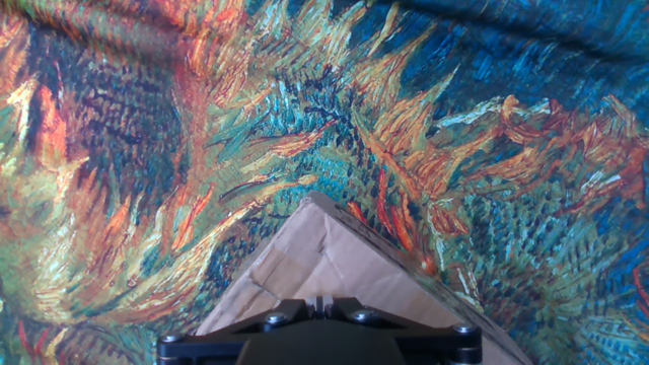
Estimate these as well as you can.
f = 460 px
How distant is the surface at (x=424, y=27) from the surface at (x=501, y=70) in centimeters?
approx 7.4 cm
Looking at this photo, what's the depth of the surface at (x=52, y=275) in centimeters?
Looks like 39.6 cm.
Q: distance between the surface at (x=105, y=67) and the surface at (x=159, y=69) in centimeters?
I get 4.6 cm.
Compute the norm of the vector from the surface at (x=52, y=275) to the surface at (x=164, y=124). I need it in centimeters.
roughly 16.3 cm
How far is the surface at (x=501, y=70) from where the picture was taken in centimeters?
About 38.6 cm.
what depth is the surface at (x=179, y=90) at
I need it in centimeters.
Roughly 38.9 cm.
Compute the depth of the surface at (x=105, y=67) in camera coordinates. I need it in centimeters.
The camera is 38.8 cm from the surface at (x=105, y=67).
